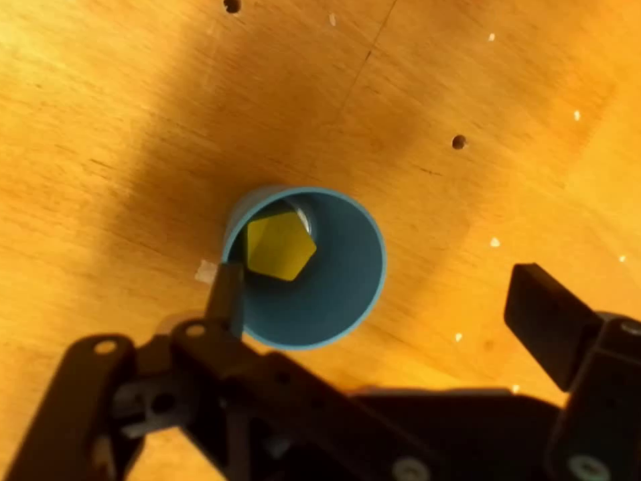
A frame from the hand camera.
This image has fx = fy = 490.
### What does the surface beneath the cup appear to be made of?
It appears to be made of wood.

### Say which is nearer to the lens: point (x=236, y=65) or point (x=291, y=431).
Point (x=291, y=431)

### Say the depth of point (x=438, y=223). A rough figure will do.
34 cm

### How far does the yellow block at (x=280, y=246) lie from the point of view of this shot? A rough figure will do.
27 cm

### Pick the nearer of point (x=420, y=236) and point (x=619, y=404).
Point (x=619, y=404)

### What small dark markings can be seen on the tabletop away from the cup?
Small round holes

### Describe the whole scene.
A blue cup seen from above stands on a wooden surface, with a yellow five-sided object inside it. Dark gripper parts reach in along the bottom and right of the view. The surface has a few dark holes and small pale specks.

